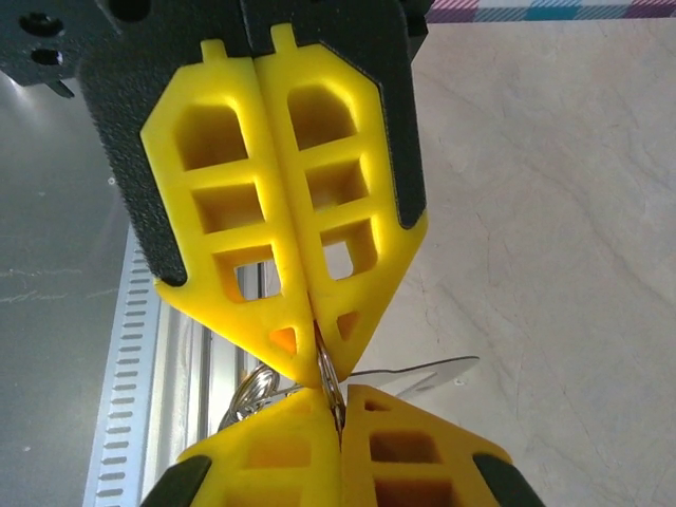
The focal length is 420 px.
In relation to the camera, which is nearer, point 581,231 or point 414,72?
point 581,231

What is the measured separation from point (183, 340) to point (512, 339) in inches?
11.73

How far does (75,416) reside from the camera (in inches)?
13.06

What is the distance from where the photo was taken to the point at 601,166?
0.487 meters

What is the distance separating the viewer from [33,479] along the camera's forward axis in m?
0.310

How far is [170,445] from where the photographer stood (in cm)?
32.4

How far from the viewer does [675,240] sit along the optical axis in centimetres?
44.0

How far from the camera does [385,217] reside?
75mm

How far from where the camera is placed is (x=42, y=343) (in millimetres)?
358

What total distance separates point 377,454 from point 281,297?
0.032 metres

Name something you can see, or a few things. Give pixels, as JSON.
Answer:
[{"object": "thin silvery keyring", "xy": [329, 372]}]

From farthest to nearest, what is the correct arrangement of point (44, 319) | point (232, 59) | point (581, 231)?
point (581, 231), point (44, 319), point (232, 59)

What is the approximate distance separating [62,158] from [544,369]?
0.539 metres

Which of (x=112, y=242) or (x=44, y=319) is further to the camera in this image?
(x=112, y=242)

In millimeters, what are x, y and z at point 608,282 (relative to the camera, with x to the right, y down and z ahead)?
(276, 28, 412)

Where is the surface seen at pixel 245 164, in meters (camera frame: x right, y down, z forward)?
(-0.014, -0.015, 0.067)

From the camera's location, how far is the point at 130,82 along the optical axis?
6.2 cm
